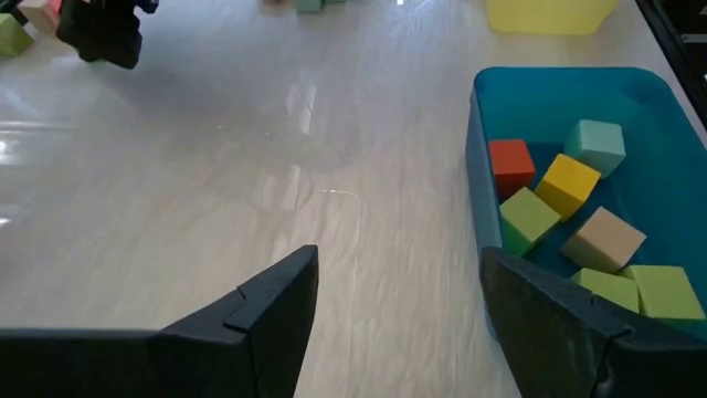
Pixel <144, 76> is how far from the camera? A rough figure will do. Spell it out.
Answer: three hundred seventy-four millimetres
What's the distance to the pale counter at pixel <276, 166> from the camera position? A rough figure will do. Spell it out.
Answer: three hundred one millimetres
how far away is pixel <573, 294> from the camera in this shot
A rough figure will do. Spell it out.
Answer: seventy-two millimetres
